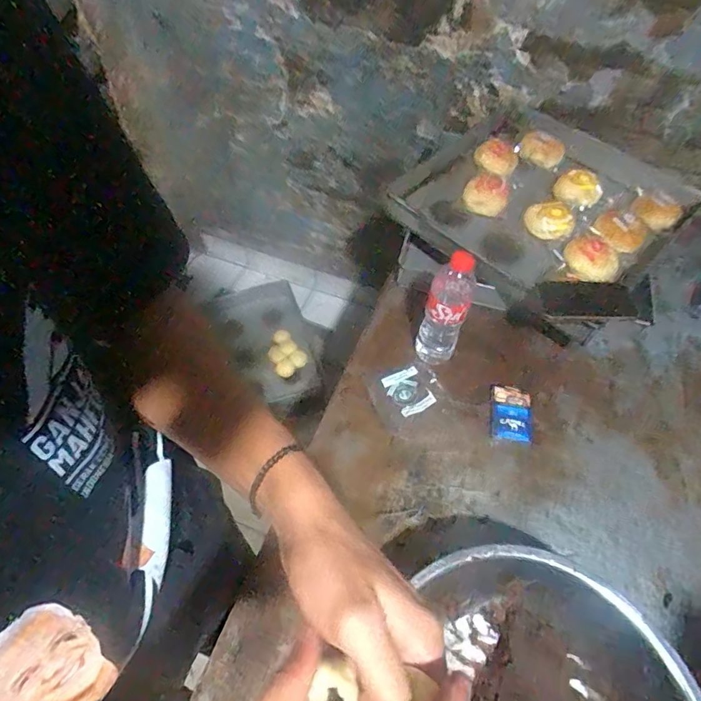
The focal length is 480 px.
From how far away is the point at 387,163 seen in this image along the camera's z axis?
4.505ft

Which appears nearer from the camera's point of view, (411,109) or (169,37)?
(411,109)

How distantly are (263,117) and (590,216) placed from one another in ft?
3.234

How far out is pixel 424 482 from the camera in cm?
72.2

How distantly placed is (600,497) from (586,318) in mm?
278

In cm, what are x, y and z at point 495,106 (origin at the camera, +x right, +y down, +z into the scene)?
(36.7, -61.7, 121.0)

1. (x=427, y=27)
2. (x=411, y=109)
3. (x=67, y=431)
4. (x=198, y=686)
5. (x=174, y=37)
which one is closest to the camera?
(x=67, y=431)

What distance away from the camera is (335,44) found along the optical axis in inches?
45.90

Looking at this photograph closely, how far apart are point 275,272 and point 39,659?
5.639 feet

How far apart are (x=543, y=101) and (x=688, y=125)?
1.029 feet

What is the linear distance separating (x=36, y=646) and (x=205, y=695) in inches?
15.05

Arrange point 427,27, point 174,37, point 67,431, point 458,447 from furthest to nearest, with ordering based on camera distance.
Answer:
point 174,37 → point 427,27 → point 458,447 → point 67,431

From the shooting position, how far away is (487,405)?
2.586 ft

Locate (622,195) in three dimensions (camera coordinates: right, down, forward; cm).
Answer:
(55.3, -31.6, 97.3)

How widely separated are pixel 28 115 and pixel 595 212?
1006mm

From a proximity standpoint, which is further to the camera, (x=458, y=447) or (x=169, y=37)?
(x=169, y=37)

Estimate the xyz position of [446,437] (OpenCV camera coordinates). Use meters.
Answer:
(0.151, 0.136, 0.755)

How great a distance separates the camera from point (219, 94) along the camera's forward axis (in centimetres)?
146.4

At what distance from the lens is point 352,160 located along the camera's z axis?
1.427m

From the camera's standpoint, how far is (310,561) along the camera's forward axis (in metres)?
0.259

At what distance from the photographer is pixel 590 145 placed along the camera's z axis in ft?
3.745

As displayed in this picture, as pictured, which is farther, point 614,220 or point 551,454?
point 614,220

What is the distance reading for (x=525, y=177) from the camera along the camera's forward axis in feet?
3.370
